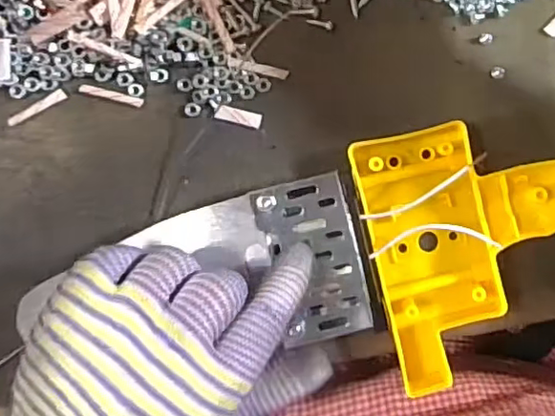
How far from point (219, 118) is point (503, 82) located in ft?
0.495

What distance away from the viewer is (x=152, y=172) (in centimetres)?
31.6

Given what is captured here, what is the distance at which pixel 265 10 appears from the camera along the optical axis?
11.84 inches

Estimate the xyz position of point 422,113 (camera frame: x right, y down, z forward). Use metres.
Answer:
(0.078, -0.051, 0.303)

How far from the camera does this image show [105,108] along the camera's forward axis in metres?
0.314

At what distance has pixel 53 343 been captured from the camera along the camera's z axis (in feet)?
0.836

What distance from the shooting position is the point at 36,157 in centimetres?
32.2

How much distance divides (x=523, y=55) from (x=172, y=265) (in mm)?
204

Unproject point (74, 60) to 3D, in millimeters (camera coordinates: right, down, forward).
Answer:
(-95, -74, 311)

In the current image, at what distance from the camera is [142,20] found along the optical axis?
0.980 feet

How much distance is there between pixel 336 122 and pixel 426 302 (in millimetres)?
107

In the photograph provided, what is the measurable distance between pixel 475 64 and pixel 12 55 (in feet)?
0.754

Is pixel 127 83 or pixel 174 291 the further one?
pixel 127 83

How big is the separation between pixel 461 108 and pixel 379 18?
66 mm

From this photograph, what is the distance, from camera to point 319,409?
0.326 meters

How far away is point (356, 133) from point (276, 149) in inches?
1.67

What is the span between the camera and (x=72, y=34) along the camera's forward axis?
1.001 feet

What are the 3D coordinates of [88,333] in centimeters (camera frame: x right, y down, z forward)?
(-6.7, 4.6, 25.1)

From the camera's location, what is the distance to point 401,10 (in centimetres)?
29.8

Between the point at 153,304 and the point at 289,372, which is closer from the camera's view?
the point at 153,304
